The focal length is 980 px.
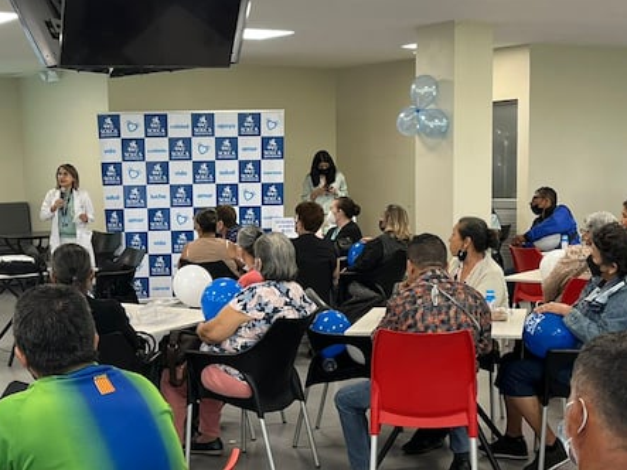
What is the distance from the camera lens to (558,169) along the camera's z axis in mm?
12182

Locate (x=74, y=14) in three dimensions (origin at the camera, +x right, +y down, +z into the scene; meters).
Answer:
(-1.39, -1.28, 5.68)

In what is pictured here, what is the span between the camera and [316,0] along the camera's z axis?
25.8 feet

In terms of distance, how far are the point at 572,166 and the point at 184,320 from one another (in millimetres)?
8020

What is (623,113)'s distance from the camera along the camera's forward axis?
42.1ft

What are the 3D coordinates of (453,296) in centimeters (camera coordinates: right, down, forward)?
(64, 28, 452)

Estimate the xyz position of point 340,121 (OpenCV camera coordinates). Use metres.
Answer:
(0.39, -1.66, 14.43)

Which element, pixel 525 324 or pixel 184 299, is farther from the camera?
pixel 184 299

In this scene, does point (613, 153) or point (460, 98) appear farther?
point (613, 153)

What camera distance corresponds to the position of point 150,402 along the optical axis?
249 cm

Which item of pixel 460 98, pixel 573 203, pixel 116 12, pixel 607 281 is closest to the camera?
pixel 607 281

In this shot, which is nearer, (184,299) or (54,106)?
(184,299)

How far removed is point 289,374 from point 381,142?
358 inches

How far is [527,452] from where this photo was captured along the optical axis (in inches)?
207

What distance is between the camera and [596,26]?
1012 centimetres

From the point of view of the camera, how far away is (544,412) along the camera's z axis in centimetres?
474

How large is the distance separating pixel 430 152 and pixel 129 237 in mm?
3363

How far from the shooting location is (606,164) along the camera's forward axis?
12672mm

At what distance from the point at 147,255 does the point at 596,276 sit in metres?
6.48

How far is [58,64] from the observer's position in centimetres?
595

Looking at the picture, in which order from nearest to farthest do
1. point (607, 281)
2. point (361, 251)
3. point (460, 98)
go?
point (607, 281) < point (361, 251) < point (460, 98)

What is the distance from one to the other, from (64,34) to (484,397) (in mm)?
3555

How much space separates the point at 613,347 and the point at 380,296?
18.0ft
